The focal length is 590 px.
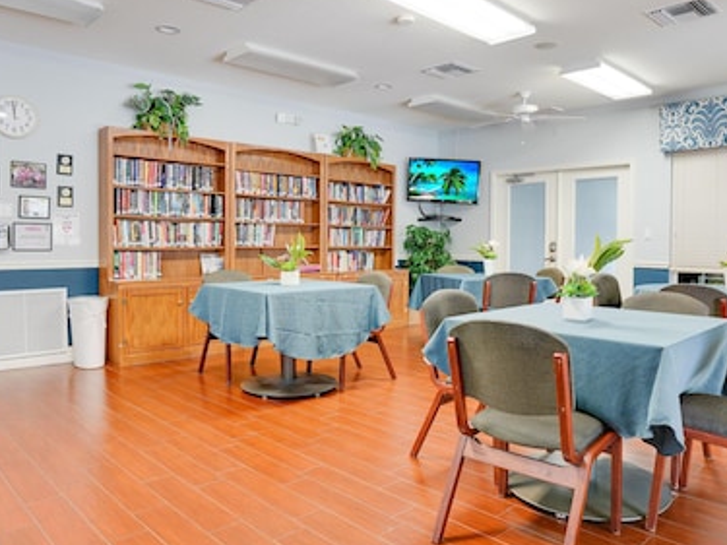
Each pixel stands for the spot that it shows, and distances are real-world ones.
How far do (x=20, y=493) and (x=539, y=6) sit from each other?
14.4 ft

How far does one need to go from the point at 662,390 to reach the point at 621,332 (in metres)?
0.41

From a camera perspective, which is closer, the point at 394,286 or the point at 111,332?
the point at 111,332

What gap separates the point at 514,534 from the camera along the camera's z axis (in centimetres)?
245

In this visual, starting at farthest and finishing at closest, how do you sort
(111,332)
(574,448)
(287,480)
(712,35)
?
(111,332)
(712,35)
(287,480)
(574,448)

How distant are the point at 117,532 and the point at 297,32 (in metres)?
3.94

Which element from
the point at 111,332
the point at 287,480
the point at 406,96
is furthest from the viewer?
the point at 406,96

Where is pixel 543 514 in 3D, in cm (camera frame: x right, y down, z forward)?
(81, 108, 262)

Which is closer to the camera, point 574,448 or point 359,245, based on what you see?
point 574,448

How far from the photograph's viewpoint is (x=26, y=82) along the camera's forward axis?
5.42 m

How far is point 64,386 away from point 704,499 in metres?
4.55

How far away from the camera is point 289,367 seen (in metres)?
4.76

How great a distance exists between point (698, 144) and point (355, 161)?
13.6 ft

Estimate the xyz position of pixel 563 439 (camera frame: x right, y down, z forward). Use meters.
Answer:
(0.69, 0.57, 2.02)

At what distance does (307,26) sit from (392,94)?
2296 mm

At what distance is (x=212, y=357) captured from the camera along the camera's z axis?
6099mm

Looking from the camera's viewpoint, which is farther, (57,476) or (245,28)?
(245,28)

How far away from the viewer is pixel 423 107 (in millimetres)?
7488

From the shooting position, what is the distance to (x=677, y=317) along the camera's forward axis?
299 cm

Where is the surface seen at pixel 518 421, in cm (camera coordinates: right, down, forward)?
(62, 59, 234)

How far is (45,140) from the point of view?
5571 mm

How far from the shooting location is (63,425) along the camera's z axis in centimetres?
387

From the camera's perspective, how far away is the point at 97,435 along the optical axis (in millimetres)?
3677
